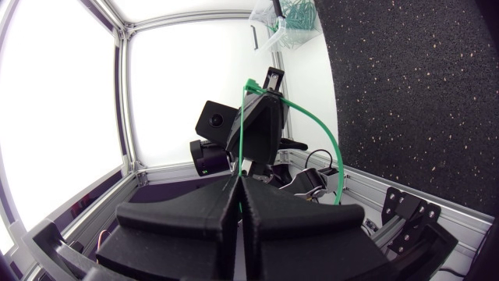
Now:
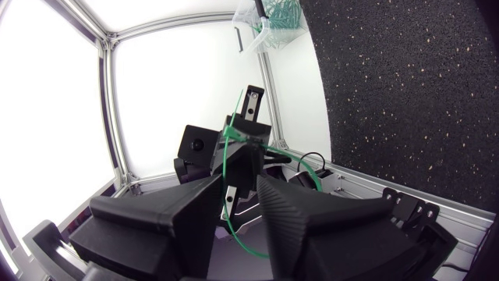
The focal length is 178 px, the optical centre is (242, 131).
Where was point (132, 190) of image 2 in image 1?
[139, 178]
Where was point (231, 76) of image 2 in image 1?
[245, 73]
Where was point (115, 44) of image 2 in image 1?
[131, 34]
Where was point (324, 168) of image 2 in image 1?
[331, 166]
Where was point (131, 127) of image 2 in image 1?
[143, 116]
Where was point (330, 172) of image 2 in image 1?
[336, 170]
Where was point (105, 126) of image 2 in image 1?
[117, 113]
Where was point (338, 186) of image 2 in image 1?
[343, 185]
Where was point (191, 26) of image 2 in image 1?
[208, 22]
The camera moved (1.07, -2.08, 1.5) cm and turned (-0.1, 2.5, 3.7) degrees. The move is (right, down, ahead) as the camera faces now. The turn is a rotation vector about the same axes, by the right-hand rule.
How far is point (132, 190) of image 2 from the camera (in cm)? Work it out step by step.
Same point in image 1: (139, 178)
Lens distortion: too large to triangulate
Estimated depth ≈ 65.8 cm
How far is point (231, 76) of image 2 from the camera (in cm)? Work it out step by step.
Same point in image 1: (245, 73)
Lens distortion: small
Corrected for the turn = (245, 73) rotated by (0.1, -2.5, -3.7) degrees = (233, 73)
Shift in y = 73 − 76 = -3 px, too small to triangulate
Estimated depth ≈ 79.6 cm
